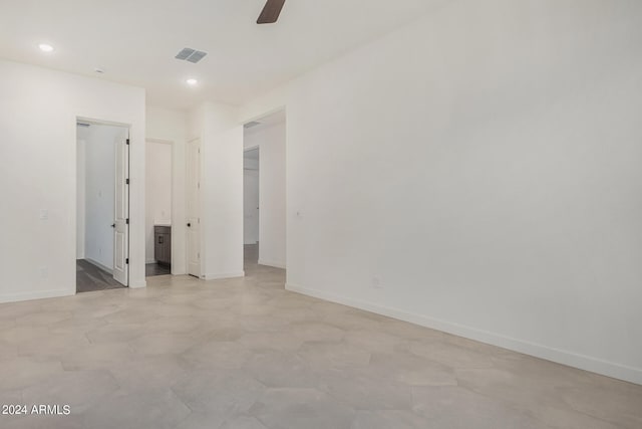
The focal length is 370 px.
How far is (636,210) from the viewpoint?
2426 mm

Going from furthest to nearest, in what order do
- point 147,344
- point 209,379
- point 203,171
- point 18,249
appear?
point 203,171 > point 18,249 > point 147,344 > point 209,379

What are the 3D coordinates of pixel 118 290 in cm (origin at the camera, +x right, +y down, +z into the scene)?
(-293, 111, 533)

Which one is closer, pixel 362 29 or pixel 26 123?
pixel 362 29

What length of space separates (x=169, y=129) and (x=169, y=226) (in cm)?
203

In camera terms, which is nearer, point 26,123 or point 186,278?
point 26,123

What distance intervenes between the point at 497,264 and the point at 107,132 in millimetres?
7291

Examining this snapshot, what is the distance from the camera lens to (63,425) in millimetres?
1862

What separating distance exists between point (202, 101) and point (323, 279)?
12.4ft

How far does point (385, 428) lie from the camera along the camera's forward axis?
185 centimetres

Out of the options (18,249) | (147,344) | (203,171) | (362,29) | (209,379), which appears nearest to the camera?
(209,379)

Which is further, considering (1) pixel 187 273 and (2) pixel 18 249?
(1) pixel 187 273

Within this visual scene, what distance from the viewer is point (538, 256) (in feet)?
9.32

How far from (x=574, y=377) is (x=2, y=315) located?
5335mm

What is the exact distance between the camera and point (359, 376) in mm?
2479

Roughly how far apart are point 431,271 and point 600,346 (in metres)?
1.38

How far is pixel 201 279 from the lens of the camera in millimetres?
6289

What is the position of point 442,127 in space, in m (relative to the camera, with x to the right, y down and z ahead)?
(1.16, -0.83, 3.50)

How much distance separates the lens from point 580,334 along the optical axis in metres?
2.63

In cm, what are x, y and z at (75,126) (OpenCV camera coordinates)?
(-339, -122, 508)

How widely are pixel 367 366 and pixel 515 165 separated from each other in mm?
1974

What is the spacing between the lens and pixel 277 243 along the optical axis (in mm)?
7980

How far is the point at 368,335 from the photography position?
3369 mm
